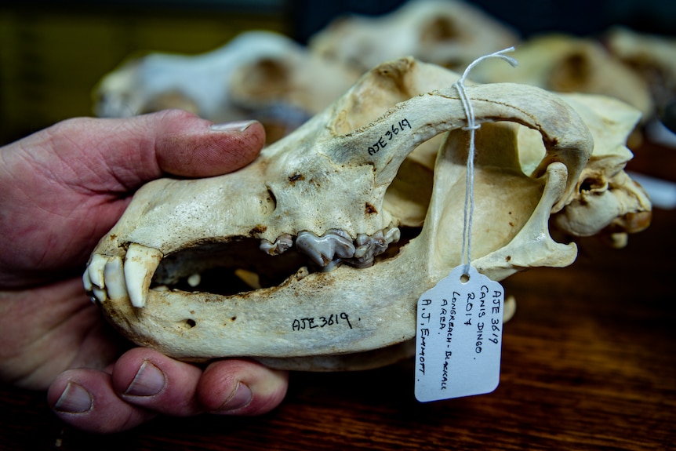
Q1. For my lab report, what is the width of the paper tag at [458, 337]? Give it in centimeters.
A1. ~3 cm

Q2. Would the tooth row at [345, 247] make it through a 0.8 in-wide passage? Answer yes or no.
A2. yes

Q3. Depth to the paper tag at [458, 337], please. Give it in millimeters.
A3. ~281 mm

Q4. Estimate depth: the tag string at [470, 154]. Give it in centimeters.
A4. ~27 cm

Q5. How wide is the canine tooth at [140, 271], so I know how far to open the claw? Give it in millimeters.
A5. ~9 mm

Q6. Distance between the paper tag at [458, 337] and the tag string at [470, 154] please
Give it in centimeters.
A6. ~6 cm

